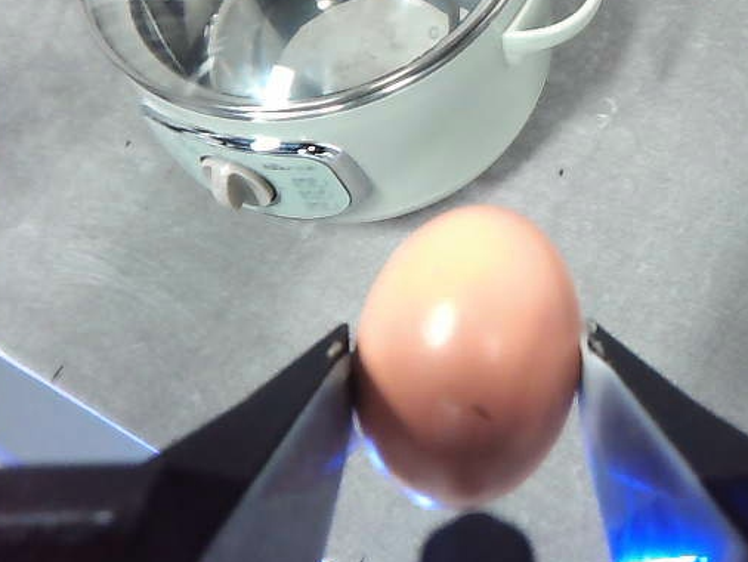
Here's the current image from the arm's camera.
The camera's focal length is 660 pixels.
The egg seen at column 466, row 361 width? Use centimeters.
4.0 cm
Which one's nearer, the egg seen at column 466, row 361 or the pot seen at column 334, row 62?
the egg
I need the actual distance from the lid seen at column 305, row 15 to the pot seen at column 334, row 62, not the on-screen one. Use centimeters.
5.5 cm
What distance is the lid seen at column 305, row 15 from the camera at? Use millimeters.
472 mm
